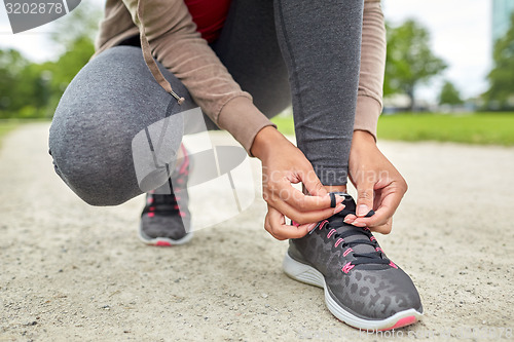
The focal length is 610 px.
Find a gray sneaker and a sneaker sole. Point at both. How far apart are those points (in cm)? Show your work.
Gray sneaker: at (354, 274), depth ≈ 75.3 cm
Sneaker sole: at (339, 310), depth ≈ 74.6 cm
Difference in the image plane ≈ 4.7 cm
Depth difference = 75.3 − 74.6 = 0.7 cm
Straight-line distance = √(difference in the image plane² + depth difference²) = √(4.7² + 0.7²) = 4.8 cm
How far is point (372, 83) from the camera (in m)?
0.87
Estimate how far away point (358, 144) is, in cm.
82.1
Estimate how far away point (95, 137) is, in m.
0.77
